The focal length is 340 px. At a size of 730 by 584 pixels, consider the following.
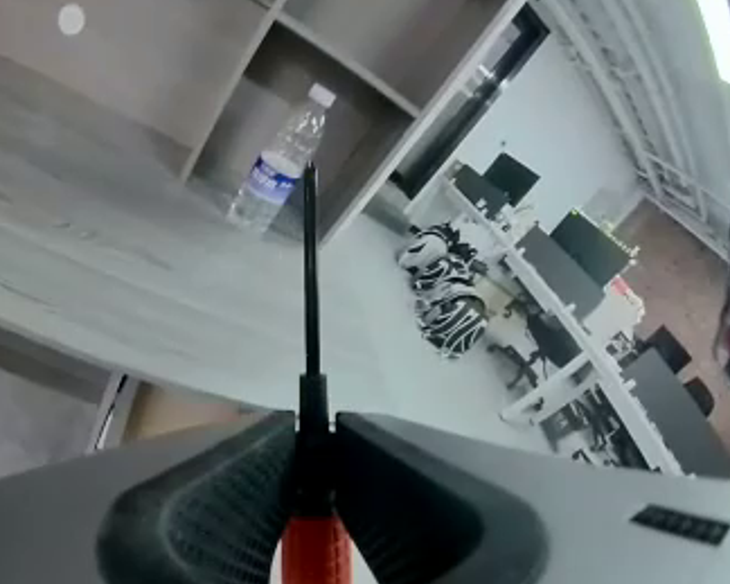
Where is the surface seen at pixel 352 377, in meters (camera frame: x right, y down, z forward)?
(-0.014, 0.102, 0.400)

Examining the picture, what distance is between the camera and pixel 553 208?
371.4 centimetres

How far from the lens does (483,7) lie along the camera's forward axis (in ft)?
1.303

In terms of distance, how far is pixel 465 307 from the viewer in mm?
2123

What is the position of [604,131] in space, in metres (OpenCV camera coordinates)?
(2.714, -1.685, 3.167)

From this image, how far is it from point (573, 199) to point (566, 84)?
136.2 centimetres

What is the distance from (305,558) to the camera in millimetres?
108

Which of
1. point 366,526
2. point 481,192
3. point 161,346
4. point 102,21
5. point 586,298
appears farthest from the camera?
point 481,192

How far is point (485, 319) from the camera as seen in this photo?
2.124m

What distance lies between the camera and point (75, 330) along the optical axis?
208mm

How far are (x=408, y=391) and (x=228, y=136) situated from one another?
5.189ft

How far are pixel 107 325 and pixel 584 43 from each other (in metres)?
3.734

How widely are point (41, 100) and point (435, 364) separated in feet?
7.114

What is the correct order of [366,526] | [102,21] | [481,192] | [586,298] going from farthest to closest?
[481,192] > [586,298] > [102,21] > [366,526]

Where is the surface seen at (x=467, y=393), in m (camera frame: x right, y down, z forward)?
(0.662, 0.654, 2.148)

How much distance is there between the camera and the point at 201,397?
0.262 metres

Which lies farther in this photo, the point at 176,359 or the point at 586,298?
the point at 586,298

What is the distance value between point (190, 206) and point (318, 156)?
10.57 inches

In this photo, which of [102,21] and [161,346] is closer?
[161,346]

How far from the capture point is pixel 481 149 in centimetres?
314.9

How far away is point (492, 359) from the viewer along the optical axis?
2.723m

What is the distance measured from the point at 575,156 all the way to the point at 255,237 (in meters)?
4.040

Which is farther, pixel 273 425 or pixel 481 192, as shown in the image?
pixel 481 192
